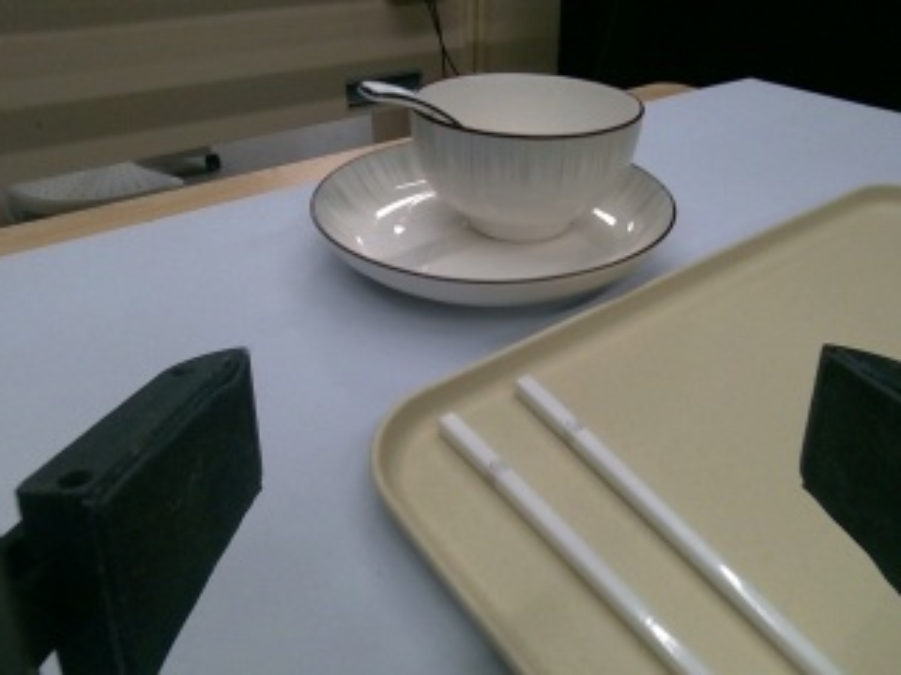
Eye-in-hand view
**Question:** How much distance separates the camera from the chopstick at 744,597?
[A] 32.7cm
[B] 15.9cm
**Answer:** B

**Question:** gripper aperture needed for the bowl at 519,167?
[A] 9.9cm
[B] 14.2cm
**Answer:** A

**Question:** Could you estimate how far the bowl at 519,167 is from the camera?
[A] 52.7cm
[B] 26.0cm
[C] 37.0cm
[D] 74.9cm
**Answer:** B

